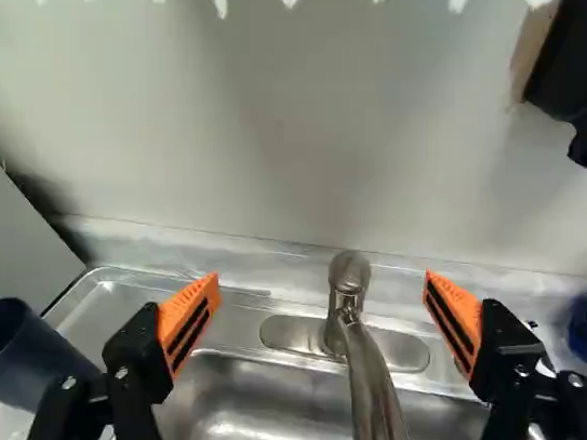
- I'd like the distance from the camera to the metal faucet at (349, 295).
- 28.6 cm.
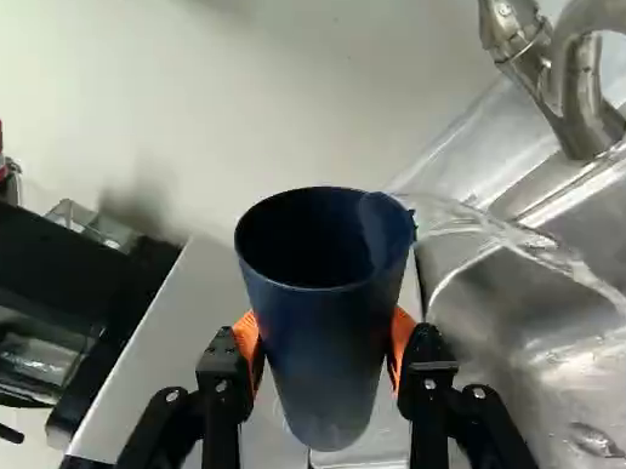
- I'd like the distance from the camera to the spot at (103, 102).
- 46.8 cm.
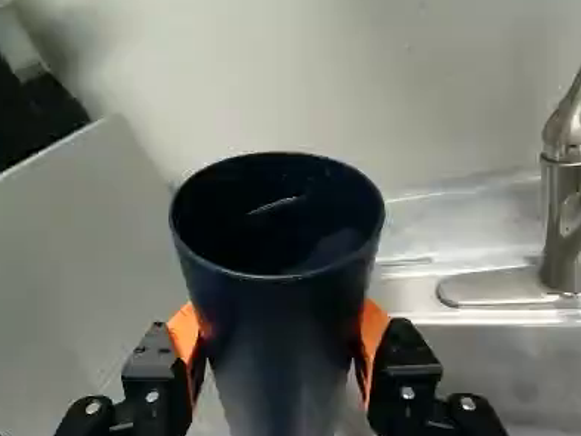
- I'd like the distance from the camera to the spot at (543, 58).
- 37.4 cm.
